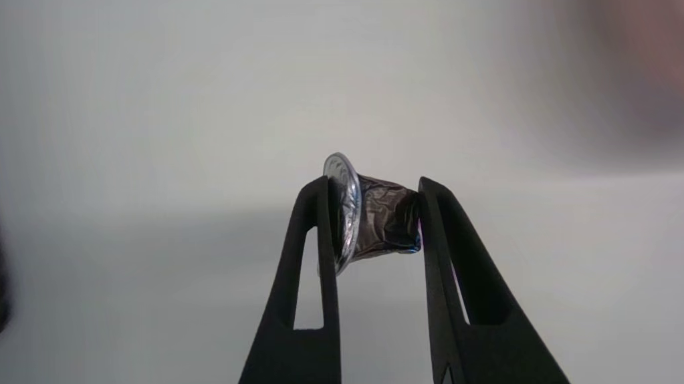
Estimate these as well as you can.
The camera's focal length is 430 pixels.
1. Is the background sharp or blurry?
Blurry
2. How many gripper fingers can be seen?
Two
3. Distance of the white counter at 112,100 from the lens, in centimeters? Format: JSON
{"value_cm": 20.3}
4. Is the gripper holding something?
Yes, a small shiny object is held between its two fingers.
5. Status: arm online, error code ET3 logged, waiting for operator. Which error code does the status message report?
ET3
